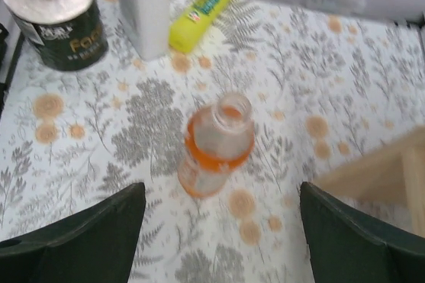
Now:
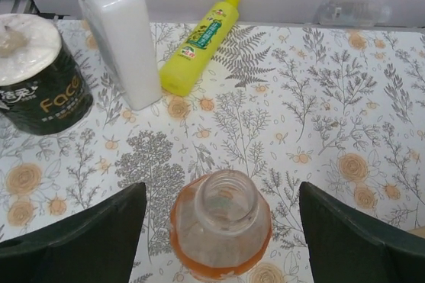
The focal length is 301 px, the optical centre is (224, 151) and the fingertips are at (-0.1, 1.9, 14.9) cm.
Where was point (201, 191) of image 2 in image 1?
[217, 104]
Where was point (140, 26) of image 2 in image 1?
out of view
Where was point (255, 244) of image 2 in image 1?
[244, 147]
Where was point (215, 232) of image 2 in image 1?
[222, 129]
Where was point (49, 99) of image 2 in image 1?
[78, 41]
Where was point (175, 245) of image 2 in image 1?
[190, 146]
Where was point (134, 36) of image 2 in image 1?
out of view
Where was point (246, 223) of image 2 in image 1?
[243, 127]
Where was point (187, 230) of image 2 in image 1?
[201, 132]
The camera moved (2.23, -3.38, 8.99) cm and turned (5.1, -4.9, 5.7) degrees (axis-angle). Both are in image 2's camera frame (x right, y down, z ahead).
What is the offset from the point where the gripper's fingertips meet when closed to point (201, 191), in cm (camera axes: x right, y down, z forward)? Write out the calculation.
In image 1: (217, 104)
Lens distortion: small
With the camera's turn undone = (217, 104) rotated by (-5.1, 4.9, -5.7) degrees = (239, 131)
Shift in y = 131 - 191 = -60 px
Pixels from centre = 131 - 151 = -20 px
Depth = (focal length · move down - pixels from centre · move ahead) / shift = (301 · (-3.38) - (-20) · 8.99) / (-60) = (-1017.38 - (-179.8)) / (-60) = -837.58 / (-60) = 14.0 cm
Right of the camera = (x - centre x) · depth / focal length = (201 - 224) · 14.0 / 301 = -1.1 cm
Down from the camera = (y - centre y) · depth / focal length = (191 - 151) · 14.0 / 301 = 1.9 cm
From the fingertips = (right, down, depth) - fingertips = (-1.1, 1.9, 14.0) - (-0.1, 1.9, 14.9) = (-1.0, 0.0, -0.9) cm
Would the fingertips close on that exact spot? yes
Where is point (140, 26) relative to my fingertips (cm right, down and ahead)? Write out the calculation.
In image 1: out of view, so can't triangulate
Depth ≈ 28.9 cm
Right of the camera ≈ -8.2 cm
Down from the camera ≈ -12.1 cm
From the fingertips = (right, down, depth) - fingertips = (-8.2, -12.1, 28.9) - (-0.1, 1.9, 14.9) = (-8.1, -14.0, 14.0) cm
Would the fingertips close on that exact spot? no
